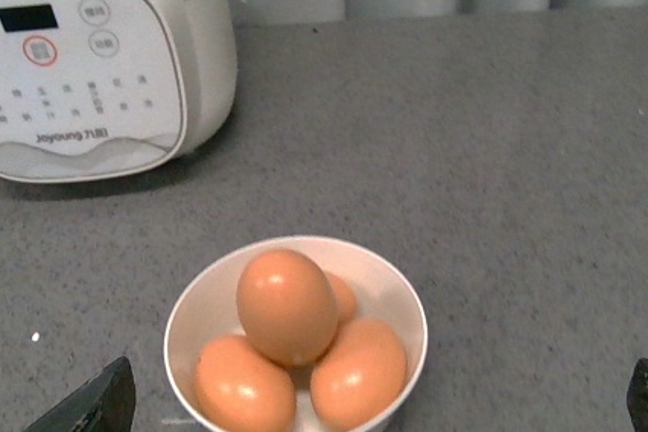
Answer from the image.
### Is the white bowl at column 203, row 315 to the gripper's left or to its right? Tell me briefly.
Left, that's it.

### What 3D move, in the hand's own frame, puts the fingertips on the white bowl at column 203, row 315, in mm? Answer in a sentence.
It's 66 millimeters to the left, 111 millimeters down and 162 millimeters forward.

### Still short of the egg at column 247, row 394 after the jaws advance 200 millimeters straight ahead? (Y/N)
N

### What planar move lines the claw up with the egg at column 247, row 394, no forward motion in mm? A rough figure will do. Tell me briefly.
40 millimeters to the left and 117 millimeters down.

